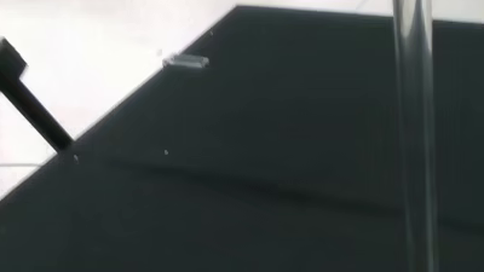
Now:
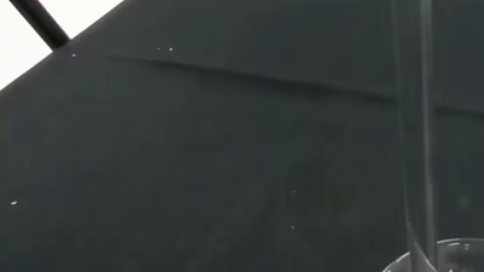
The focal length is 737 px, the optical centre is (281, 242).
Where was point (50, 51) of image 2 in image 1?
[54, 152]
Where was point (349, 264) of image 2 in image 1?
out of view
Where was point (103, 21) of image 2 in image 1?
[103, 123]
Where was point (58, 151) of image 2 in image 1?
[65, 256]
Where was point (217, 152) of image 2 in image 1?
[210, 257]
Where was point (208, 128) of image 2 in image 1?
[202, 233]
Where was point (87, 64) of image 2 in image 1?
[90, 167]
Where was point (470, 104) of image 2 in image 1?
[439, 211]
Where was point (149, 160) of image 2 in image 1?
[148, 264]
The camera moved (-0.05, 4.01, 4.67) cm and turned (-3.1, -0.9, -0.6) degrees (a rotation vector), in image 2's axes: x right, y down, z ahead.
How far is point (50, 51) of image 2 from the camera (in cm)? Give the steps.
Same point in image 1: (54, 152)
Lens distortion: small
Corrected for the turn = (54, 152) rotated by (3.1, 0.9, 0.6) degrees = (66, 109)
Disparity in y = 109 - 51 = 58 px
Pixels from centre = 109 - 242 = -133 px
Depth = (focal length · move down - pixels from centre · move ahead) / disparity = (737 · 4.01 - (-133) · 4.67) / 58 = (2955.37 - (-621.11)) / 58 = 3576.48 / 58 = 61.7 cm
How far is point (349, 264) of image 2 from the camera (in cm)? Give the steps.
Same point in image 1: out of view, so can't triangulate
Estimated depth ≈ 38.9 cm
